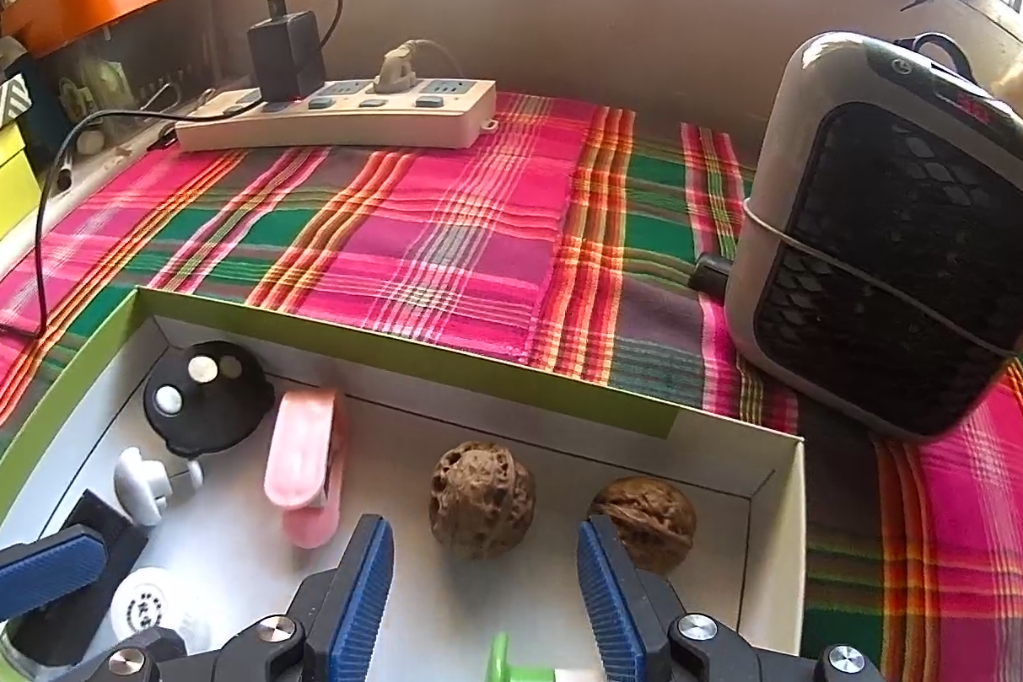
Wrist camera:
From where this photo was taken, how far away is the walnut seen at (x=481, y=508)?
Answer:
approx. 4.9 in
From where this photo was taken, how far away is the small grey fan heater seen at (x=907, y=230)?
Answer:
approx. 4.2 in
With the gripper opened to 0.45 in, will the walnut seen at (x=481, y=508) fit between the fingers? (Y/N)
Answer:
N
